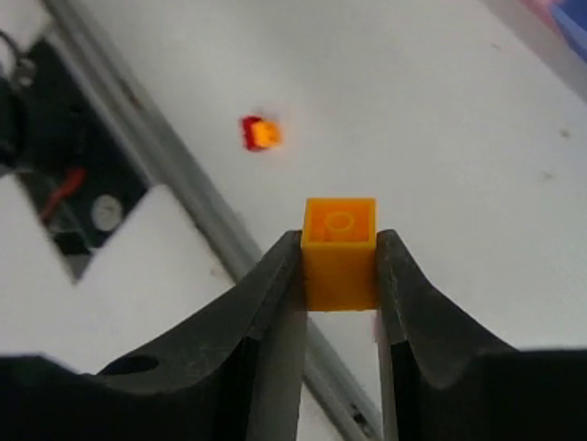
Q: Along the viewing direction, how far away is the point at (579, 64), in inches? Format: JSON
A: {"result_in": 13.5}
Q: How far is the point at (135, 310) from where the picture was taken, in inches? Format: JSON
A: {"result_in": 20.5}
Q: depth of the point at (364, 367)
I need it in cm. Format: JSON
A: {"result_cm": 41.7}
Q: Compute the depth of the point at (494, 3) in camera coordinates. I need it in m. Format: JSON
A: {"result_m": 0.370}
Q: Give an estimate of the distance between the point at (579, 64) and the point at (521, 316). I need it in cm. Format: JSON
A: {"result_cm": 15.3}
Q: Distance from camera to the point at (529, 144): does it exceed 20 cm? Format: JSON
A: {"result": true}
